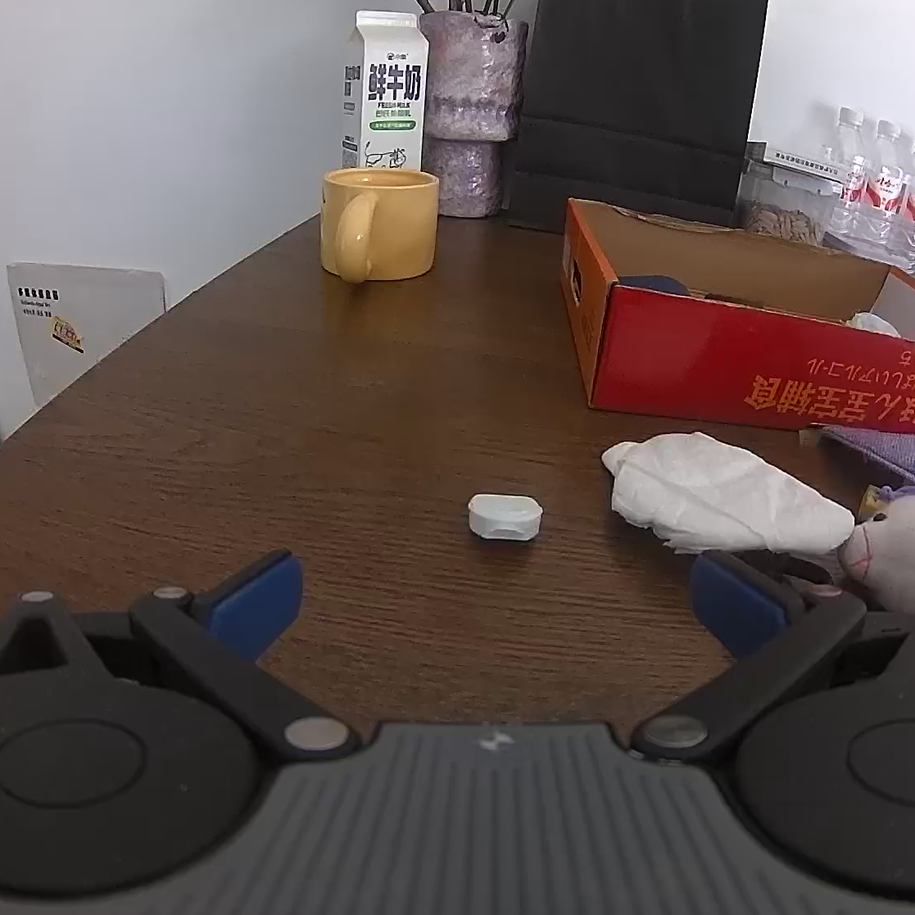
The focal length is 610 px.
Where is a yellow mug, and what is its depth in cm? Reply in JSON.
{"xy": [376, 214], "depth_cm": 43.5}
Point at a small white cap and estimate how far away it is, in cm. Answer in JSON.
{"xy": [508, 517], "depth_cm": 22.4}
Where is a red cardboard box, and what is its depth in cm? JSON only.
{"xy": [758, 347], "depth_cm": 29.9}
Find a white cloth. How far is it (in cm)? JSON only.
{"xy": [699, 491], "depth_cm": 23.2}
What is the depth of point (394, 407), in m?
0.309
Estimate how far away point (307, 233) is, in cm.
56.8
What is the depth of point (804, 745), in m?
0.052
